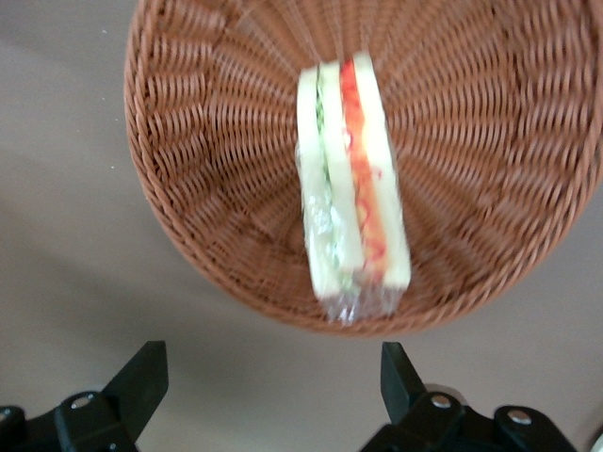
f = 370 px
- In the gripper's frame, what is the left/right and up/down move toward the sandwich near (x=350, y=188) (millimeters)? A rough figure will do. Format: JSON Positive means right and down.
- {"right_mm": 37, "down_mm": -69}
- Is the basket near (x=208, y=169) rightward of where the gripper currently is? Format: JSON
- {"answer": false}
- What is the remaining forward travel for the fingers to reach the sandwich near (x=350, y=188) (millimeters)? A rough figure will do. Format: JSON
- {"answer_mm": 42}
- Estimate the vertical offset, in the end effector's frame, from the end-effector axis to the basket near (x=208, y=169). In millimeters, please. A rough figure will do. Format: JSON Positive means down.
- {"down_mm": -79}
